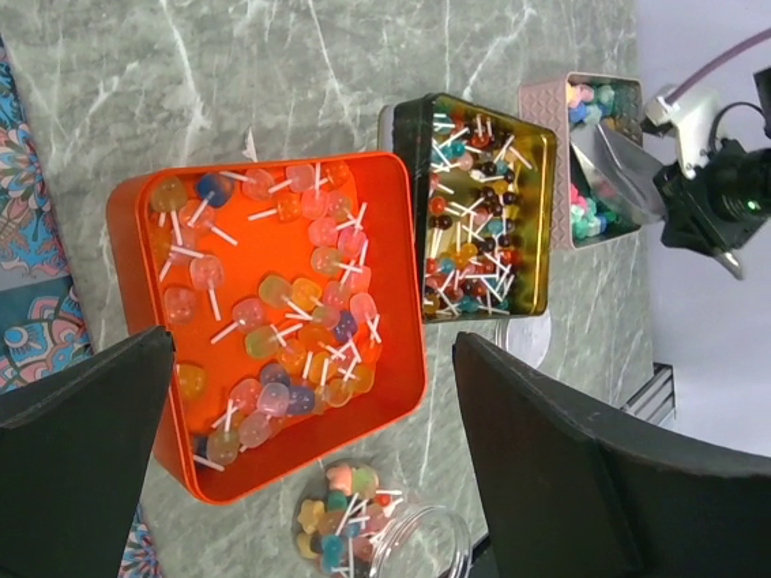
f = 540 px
Measured sideways from the fingers, the position of the orange tray at pixel x=273, y=246 is 4 cm left.
From where the picture was taken, the orange tray at pixel x=273, y=246 is about 36 cm away.
